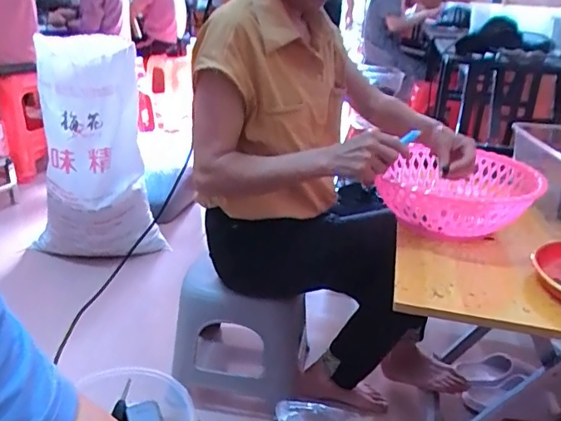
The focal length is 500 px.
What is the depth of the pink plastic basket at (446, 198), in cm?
93.5
